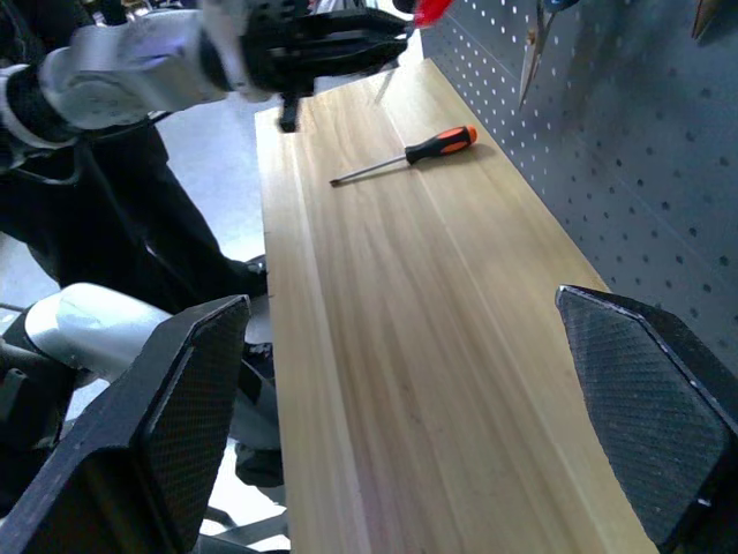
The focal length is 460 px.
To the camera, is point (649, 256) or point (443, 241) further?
point (443, 241)

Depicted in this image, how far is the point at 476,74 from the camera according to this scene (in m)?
0.545

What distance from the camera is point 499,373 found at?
34.5 centimetres

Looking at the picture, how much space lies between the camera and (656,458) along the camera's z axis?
0.070 m

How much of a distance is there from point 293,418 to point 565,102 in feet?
1.101

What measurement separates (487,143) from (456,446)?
36.4 centimetres

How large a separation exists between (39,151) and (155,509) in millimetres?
430

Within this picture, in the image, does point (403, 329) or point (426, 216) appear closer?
point (403, 329)

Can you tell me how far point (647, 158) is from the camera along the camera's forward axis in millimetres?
294

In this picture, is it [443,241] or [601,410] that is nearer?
[601,410]

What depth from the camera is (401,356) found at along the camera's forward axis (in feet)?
1.224

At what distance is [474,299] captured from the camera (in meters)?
0.395

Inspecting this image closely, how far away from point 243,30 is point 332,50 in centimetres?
5.6

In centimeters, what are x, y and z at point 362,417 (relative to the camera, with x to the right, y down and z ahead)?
(0.0, 10.8, 34.4)

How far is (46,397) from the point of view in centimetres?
38.0

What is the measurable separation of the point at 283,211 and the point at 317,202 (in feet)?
0.139

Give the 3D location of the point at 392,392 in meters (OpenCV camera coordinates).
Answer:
(0.024, 0.092, 0.352)

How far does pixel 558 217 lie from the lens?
1.453 ft

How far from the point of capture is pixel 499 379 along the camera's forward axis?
0.342m

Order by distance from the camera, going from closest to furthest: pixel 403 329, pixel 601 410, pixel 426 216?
pixel 601 410 → pixel 403 329 → pixel 426 216

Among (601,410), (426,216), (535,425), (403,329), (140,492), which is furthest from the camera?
(426,216)

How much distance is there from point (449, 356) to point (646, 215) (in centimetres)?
17.3

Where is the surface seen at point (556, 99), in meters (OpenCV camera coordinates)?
(0.165, -0.148, 0.385)
